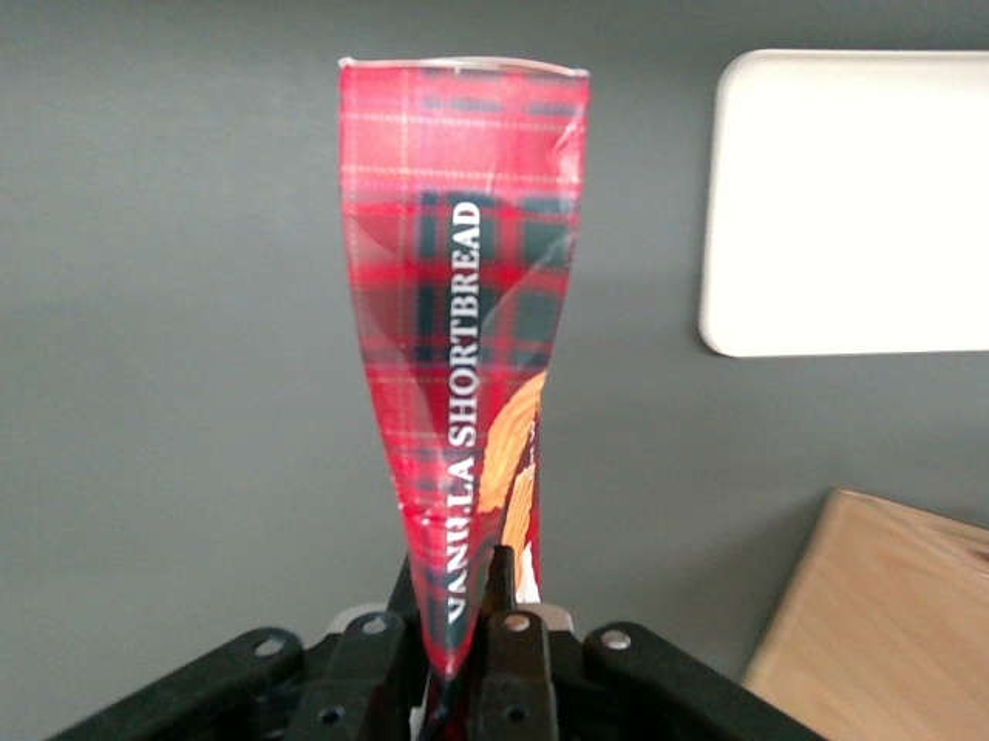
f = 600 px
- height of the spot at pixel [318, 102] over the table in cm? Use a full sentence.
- The spot at pixel [318, 102] is 0.0 centimetres above the table.
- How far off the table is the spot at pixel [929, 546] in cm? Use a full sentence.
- The spot at pixel [929, 546] is 10.5 centimetres above the table.
